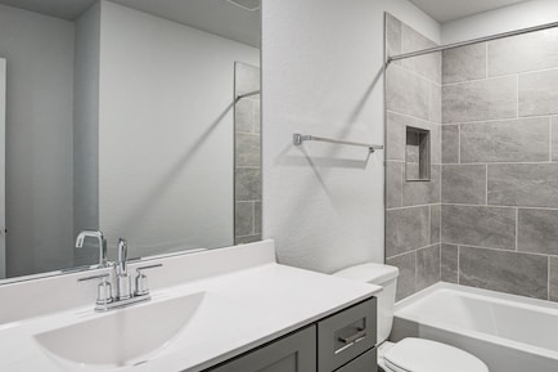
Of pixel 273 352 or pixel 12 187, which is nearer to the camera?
pixel 273 352

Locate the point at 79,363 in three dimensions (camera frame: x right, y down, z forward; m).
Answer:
(-0.48, 0.43, 1.05)

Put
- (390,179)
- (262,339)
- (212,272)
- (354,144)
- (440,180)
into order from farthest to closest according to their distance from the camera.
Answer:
(440,180) > (390,179) > (354,144) > (212,272) > (262,339)

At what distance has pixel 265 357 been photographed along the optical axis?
3.12 feet

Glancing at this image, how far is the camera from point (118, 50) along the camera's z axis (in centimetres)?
133

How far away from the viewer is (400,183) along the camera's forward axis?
250cm

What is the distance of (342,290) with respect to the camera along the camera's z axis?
129 centimetres

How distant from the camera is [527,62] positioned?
2.44 metres

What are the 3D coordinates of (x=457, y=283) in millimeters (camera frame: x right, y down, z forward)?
(1332, 729, 2810)

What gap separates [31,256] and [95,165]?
30 cm

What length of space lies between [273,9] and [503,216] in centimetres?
204

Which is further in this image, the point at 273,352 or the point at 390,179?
the point at 390,179

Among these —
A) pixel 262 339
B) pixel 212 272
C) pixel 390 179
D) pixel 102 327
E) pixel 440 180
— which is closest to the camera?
pixel 262 339

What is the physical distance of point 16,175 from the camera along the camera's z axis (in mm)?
1182

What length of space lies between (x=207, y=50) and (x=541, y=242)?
7.65 ft

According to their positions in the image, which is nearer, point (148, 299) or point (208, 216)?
point (148, 299)

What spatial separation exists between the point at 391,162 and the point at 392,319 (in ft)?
3.07

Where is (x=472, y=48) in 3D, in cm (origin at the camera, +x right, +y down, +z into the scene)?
(141, -100, 270)

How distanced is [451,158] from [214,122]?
6.58 ft

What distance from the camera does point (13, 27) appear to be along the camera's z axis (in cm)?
116

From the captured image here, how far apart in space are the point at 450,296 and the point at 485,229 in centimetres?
54

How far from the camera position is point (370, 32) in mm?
2269

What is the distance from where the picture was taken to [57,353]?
1.03 m
